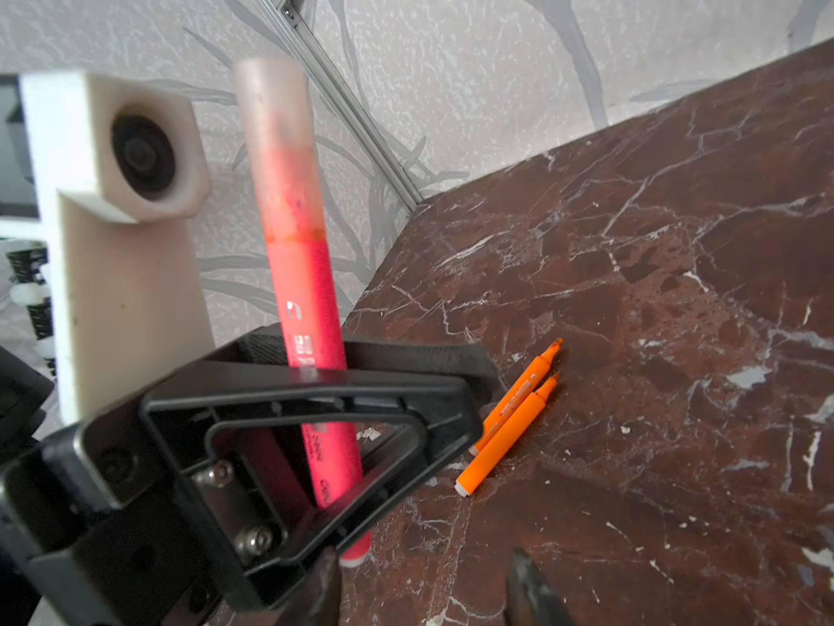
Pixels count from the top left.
- Starting a slow downward pan at the top of the picture, which would a viewer see before the other: the pink pen seen at x=270, y=81 or the orange pen seen at x=495, y=450?
- The pink pen.
- If you widened the canvas to add room next to the pink pen seen at x=270, y=81 on the side away from the orange pen seen at x=495, y=450, which edge would you extend, left or right?
- Left.
- To spot the pink pen seen at x=270, y=81 near the beginning of an edge-to-edge sweep of the photo, should the sweep begin at the left or right edge?
- Left.
- Treating the picture as a map oriented with north at the top, which is further south: the orange pen seen at x=495, y=450 or the pink pen seen at x=270, y=81?
- The orange pen.
